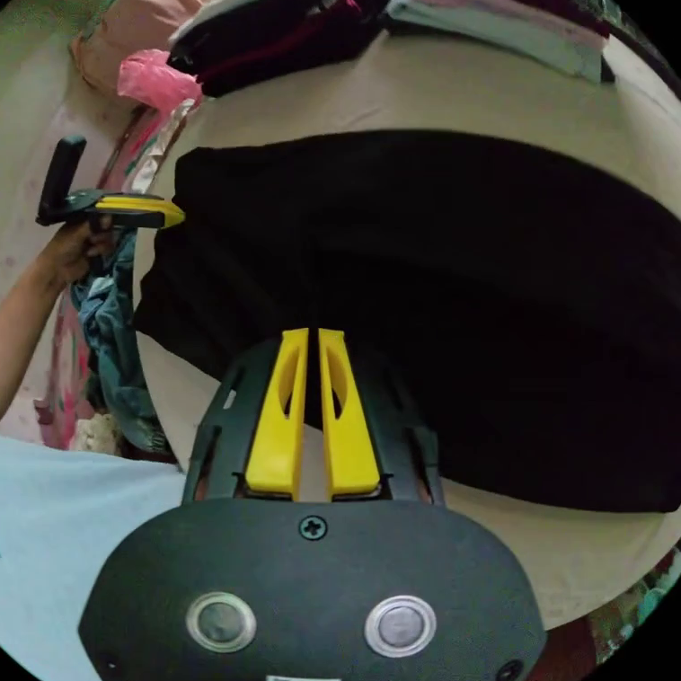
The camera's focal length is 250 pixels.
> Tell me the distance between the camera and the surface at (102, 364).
476 millimeters
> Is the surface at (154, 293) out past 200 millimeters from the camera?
yep
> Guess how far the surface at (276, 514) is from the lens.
48 millimeters
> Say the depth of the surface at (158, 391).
396 millimeters
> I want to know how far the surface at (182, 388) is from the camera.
362 millimeters
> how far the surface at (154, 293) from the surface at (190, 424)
261 millimeters
